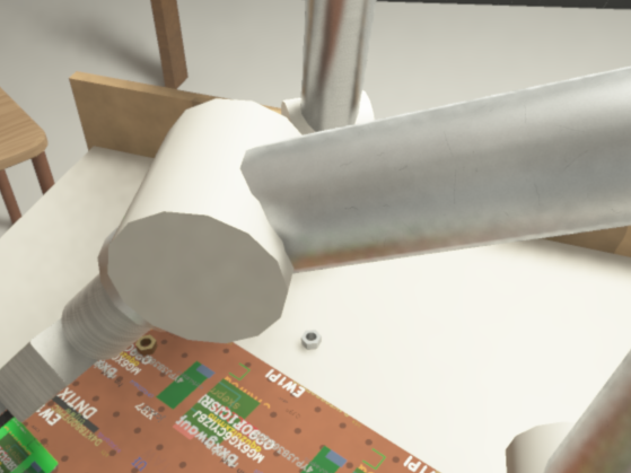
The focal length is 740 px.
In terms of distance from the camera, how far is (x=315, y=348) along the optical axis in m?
0.799

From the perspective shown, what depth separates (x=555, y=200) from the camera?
0.327 meters

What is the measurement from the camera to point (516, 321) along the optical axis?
824 mm

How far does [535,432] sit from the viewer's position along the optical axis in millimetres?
565

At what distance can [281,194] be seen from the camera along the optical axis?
366 millimetres

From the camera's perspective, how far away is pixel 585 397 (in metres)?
0.745

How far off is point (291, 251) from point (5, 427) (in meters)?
0.334

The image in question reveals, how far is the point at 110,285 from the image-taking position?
1.392 feet

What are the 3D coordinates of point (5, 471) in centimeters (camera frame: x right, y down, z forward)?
(-23.4, 17.7, 56.6)

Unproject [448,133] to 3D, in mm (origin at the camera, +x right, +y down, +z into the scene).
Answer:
(61, -47, 341)

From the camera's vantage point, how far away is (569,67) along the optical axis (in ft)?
8.095

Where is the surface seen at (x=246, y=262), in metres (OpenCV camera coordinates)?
(-0.034, 0.013, 0.366)

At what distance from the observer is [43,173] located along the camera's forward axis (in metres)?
1.410
